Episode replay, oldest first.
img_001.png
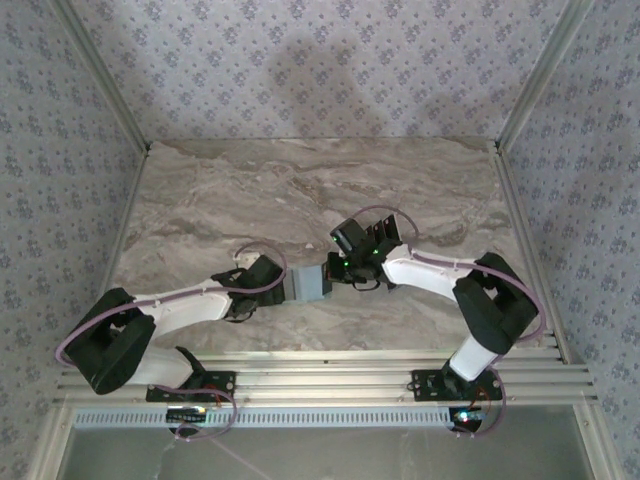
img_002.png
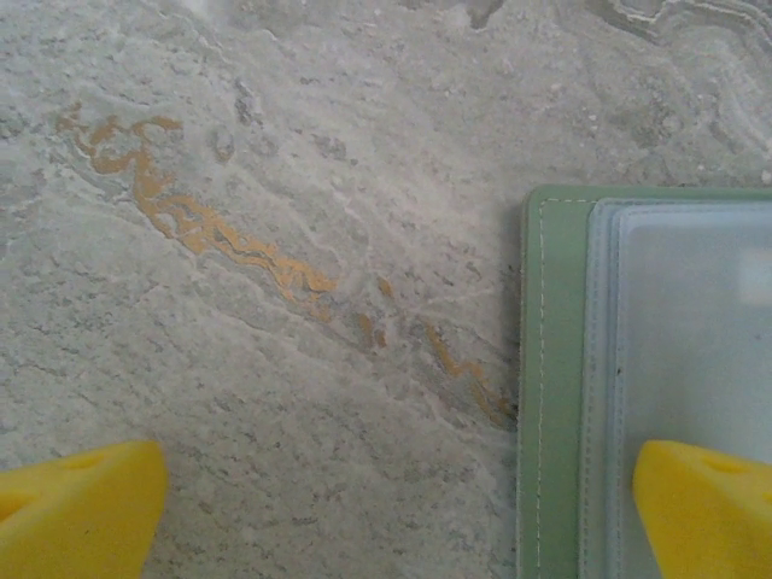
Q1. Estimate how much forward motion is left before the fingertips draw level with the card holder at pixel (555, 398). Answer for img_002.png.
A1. 1.1 centimetres

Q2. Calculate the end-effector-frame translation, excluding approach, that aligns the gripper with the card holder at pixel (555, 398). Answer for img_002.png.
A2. 3.3 centimetres to the right, then 0.9 centimetres up

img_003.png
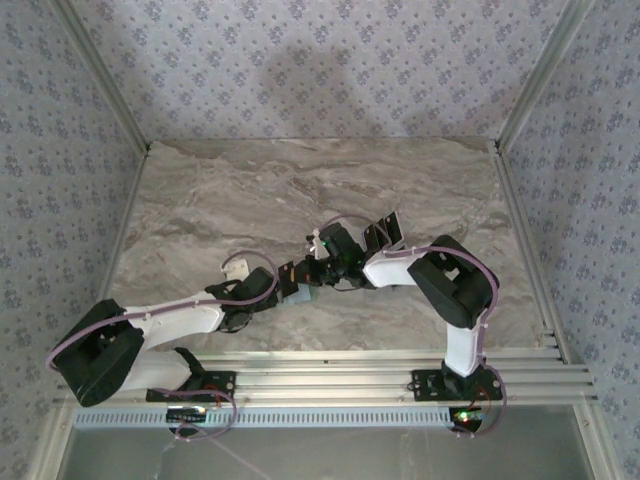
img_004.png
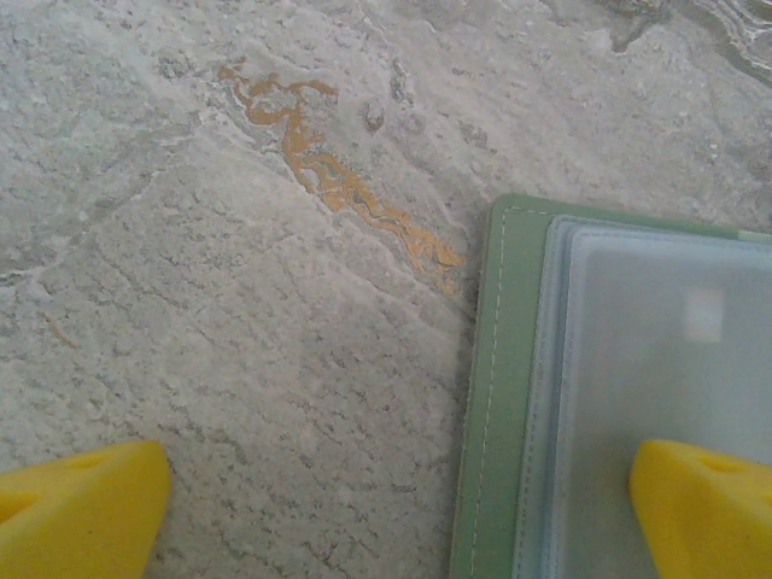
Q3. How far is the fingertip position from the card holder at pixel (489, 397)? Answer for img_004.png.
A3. 2.4 centimetres

